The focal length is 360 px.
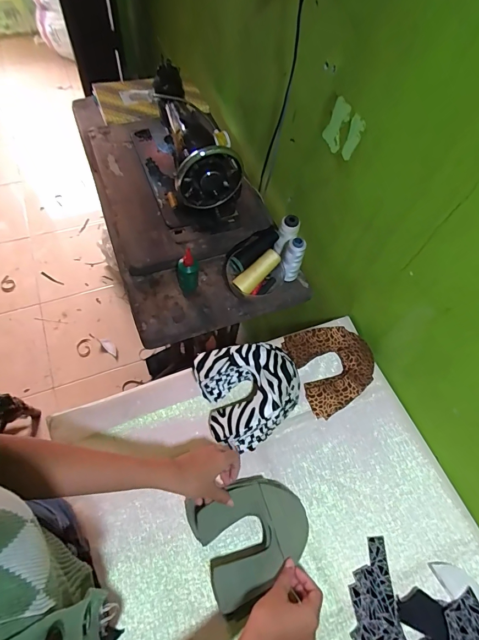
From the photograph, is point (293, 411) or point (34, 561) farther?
point (293, 411)

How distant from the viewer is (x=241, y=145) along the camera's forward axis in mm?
1134

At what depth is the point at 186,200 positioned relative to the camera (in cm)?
74.1

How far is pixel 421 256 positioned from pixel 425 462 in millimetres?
363

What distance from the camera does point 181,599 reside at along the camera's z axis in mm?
521

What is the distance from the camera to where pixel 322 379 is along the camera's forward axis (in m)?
0.70

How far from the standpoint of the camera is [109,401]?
0.64 meters

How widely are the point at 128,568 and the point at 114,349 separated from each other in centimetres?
102.3

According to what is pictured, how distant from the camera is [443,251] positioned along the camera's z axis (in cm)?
51.4

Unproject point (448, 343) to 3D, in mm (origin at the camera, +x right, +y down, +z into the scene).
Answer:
(320, 36, 563)

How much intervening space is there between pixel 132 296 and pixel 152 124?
553mm

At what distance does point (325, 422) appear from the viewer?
2.185 ft

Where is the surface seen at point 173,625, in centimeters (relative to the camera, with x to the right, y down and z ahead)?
(-9.3, 42.6, 50.4)

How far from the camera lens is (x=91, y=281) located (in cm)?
160.5

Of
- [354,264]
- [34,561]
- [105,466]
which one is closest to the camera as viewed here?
[34,561]

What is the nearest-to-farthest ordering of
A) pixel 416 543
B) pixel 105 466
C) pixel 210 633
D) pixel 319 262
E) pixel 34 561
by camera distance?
1. pixel 34 561
2. pixel 105 466
3. pixel 210 633
4. pixel 416 543
5. pixel 319 262

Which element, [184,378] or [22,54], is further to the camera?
[22,54]

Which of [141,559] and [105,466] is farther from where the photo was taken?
[141,559]

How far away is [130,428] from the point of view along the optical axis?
622 millimetres

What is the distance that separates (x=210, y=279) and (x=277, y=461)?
397mm

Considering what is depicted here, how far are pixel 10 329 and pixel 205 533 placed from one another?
50.97 inches

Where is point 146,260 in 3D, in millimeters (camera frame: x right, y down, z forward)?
(-203, -129, 768)

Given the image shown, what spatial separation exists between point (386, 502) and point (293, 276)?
0.46 metres
